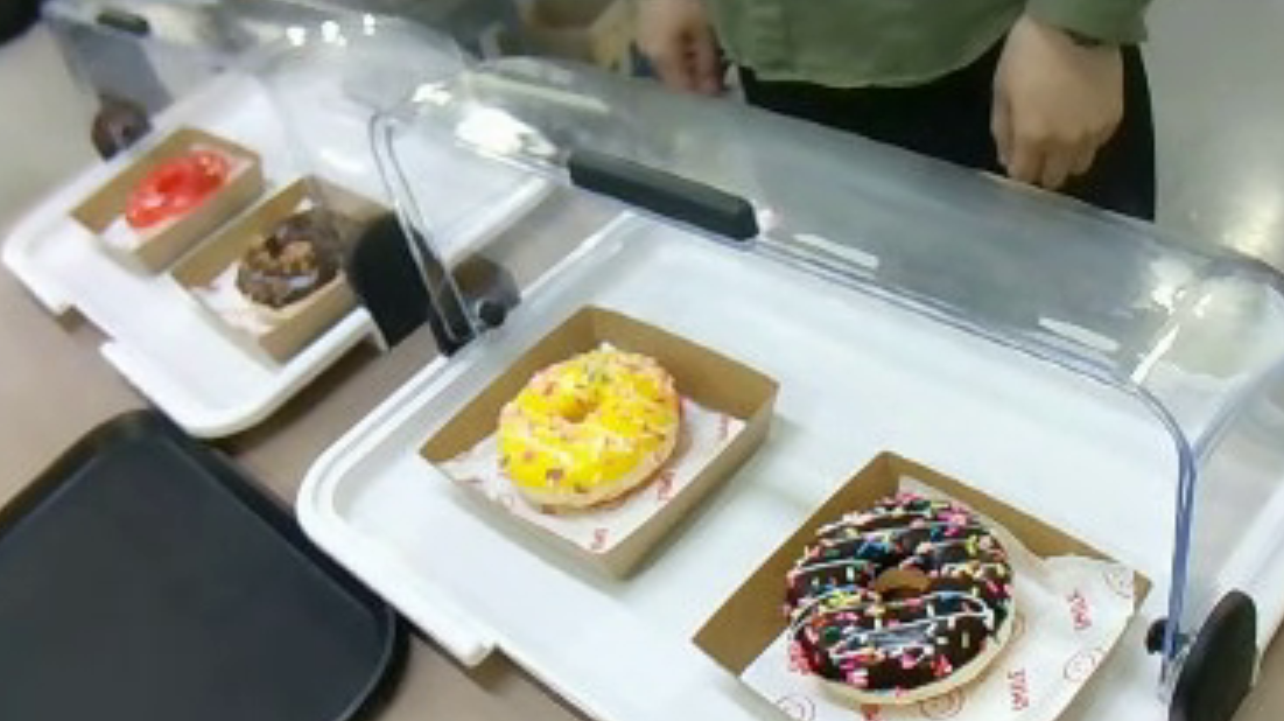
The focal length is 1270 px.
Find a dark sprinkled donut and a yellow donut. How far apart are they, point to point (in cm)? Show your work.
Dark sprinkled donut: pixel (897, 596), depth ~ 50.2 cm
Yellow donut: pixel (589, 428), depth ~ 61.1 cm
Offset in the image plane ~ 15.4 cm
Depth offset = 61.1 - 50.2 = 10.9 cm
Straight-line distance = sqrt(offset in the image plane**2 + depth offset**2) = sqrt(15.4**2 + 10.9**2) = 18.9 cm
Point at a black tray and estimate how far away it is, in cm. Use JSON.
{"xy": [138, 656], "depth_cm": 61.4}
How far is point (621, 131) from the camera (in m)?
0.513
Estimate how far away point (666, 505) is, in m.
0.583
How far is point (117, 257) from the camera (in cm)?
89.7
